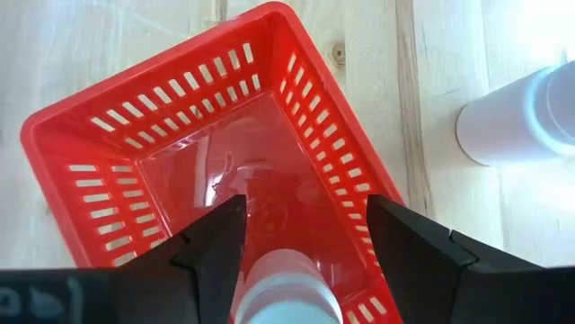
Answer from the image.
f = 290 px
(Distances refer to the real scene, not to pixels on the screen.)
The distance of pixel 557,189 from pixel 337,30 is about 16.1 cm.
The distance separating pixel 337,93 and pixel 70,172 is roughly 10.9 cm.
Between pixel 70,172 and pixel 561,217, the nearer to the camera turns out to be pixel 70,172.
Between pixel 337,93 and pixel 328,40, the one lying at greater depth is pixel 328,40.
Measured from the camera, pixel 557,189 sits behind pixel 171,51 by 5.8 cm.
